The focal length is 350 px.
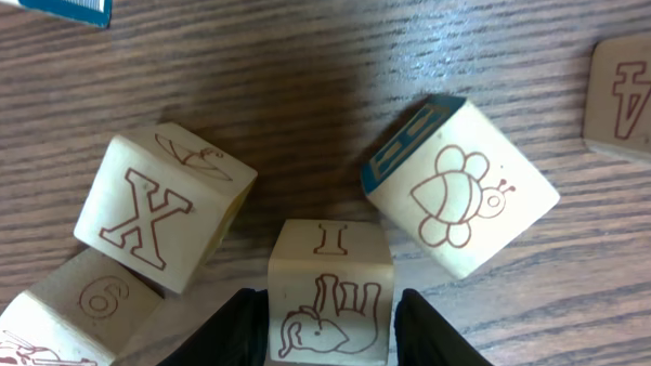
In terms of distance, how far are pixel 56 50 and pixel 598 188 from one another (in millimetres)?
167

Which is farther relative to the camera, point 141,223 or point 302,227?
point 302,227

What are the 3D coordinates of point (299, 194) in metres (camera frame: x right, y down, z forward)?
(-0.008, 0.004, 0.111)

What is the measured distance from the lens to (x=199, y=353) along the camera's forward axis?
0.061 meters

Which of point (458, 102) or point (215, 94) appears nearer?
point (458, 102)

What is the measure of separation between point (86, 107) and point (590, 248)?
0.538 feet

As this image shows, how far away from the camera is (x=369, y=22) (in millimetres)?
96

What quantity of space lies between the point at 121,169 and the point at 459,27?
0.305 ft

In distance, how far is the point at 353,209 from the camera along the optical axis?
0.366 ft

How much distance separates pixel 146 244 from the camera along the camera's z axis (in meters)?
0.084

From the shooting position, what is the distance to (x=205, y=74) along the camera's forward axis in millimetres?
102

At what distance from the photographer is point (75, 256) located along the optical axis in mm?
122

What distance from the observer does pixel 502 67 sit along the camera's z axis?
0.321 feet

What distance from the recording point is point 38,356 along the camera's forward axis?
96mm

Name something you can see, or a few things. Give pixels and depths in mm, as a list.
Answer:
- violin (48, 329): 93 mm
- bee cube (461, 188): 76 mm
- elephant cube (330, 297): 89 mm

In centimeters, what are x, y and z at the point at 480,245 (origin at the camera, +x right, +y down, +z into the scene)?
(3.5, 1.4, 8.0)

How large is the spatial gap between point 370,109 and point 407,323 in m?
0.058

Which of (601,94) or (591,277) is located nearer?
(601,94)
